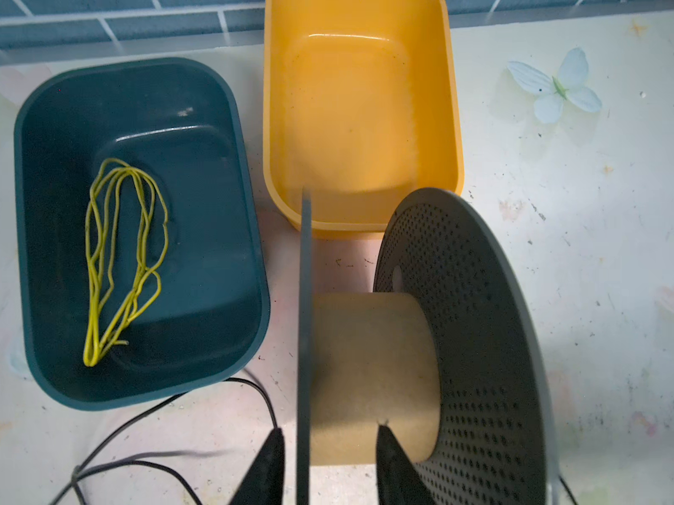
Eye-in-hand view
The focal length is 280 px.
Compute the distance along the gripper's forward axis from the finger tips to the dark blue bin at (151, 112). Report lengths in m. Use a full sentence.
For the fingertips to be even with the dark blue bin at (151, 112), the arm must advance 0.243 m.

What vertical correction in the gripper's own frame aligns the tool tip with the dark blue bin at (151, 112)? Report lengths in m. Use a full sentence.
The up/down offset of the dark blue bin at (151, 112) from the tool axis, in the tool frame, is 0.096 m up.

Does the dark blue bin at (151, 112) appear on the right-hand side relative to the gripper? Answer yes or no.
No

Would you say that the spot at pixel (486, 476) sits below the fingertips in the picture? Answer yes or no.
Yes.

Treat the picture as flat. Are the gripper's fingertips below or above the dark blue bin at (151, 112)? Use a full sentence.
In the picture, the gripper's fingertips are below the dark blue bin at (151, 112).

